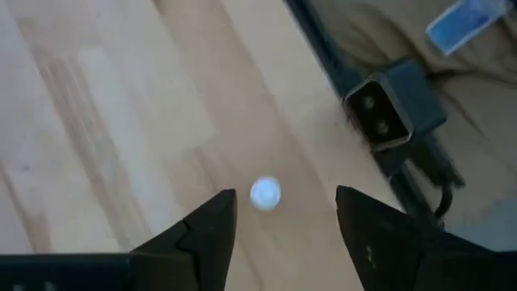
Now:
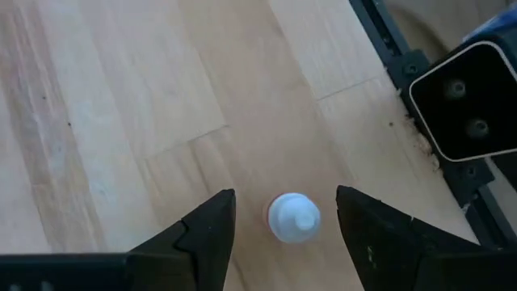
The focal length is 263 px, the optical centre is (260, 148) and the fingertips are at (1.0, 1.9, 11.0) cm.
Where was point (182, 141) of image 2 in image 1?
[189, 147]
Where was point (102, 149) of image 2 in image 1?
[136, 157]
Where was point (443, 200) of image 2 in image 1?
[373, 175]
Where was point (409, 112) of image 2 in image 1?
[347, 116]
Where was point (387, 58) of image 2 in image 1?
[333, 75]
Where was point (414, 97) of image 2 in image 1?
[348, 106]
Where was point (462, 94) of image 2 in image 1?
[372, 105]
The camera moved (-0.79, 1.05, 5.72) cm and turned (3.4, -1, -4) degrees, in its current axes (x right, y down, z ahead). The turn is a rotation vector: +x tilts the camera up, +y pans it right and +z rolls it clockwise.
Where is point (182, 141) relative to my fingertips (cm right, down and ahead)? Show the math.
In image 1: (189, 147)
Lens distortion: small
Corrected for the turn = (189, 147) rotated by (-3.4, 1, 4) degrees = (194, 158)
Disparity in y = 158 - 141 = 17 px
Pixels from centre = 158 - 148 = 10 px
Depth = (focal length * move down - pixels from centre * move ahead) / disparity = (263 * 1.05 - 10 * 5.72) / 17 = (276.15 - 57.2) / 17 = 218.95 / 17 = 12.9 cm
Right of the camera = (x - centre x) * depth / focal length = (182 - 260) * 12.9 / 263 = -3.8 cm
Down from the camera = (y - centre y) * depth / focal length = (141 - 148) * 12.9 / 263 = -0.3 cm
From the fingertips = (right, down, depth) - fingertips = (-3.8, -0.3, 12.9) - (1.0, 1.9, 11.0) = (-4.8, -2.2, 1.9) cm
Would the fingertips close on that exact spot? no
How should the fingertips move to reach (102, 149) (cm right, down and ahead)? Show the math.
In image 1: (136, 157)
Lens distortion: small
Corrected for the turn = (136, 157) rotated by (-3.4, 1, 4) degrees = (140, 164)
Disparity in x = 140 - 102 = 38 px
Pixels from centre = 140 - 260 = -120 px
Depth = (focal length * move right - pixels from centre * move ahead) / disparity = (263 * (-0.79) - (-120) * 5.72) / 38 = (-207.77 - (-686.4)) / 38 = 478.63 / 38 = 12.6 cm
Right of the camera = (x - centre x) * depth / focal length = (102 - 260) * 12.6 / 263 = -7.6 cm
Down from the camera = (y - centre y) * depth / focal length = (149 - 148) * 12.6 / 263 = 0.0 cm
From the fingertips = (right, down, depth) - fingertips = (-7.6, 0.0, 12.6) - (1.0, 1.9, 11.0) = (-8.6, -1.9, 1.6) cm
Would the fingertips close on that exact spot? no
